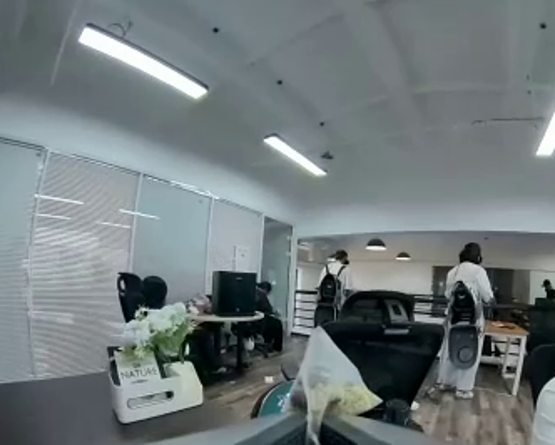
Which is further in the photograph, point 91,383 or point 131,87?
point 131,87

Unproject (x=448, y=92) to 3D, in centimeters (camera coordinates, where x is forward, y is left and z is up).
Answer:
(281.9, -210.1, 181.7)

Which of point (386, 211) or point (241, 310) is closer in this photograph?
point (241, 310)

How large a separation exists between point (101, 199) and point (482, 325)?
4.458 metres

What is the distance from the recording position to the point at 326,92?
3.434 meters

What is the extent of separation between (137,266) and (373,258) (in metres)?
4.230

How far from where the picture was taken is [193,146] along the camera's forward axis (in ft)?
12.292

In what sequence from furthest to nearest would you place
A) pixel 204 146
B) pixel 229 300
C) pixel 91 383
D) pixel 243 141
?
pixel 243 141 > pixel 204 146 > pixel 229 300 > pixel 91 383

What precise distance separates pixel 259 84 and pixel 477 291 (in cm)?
368.6

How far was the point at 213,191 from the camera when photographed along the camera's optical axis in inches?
155.26

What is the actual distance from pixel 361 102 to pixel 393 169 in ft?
4.609

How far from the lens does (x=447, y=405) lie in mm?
1626

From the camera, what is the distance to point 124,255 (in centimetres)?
286.3

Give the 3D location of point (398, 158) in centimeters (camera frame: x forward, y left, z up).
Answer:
(426.0, -208.9, 122.5)

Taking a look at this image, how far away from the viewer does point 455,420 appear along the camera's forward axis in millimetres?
1351

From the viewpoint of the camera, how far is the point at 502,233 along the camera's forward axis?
9.867 feet

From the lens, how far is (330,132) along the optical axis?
4261 millimetres
